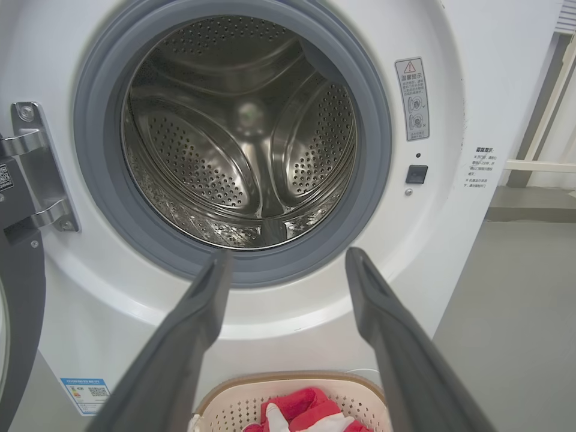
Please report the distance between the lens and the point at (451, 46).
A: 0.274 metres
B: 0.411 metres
A
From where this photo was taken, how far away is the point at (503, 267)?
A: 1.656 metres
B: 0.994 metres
B
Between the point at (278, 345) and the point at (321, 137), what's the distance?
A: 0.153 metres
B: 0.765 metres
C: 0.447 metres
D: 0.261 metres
C
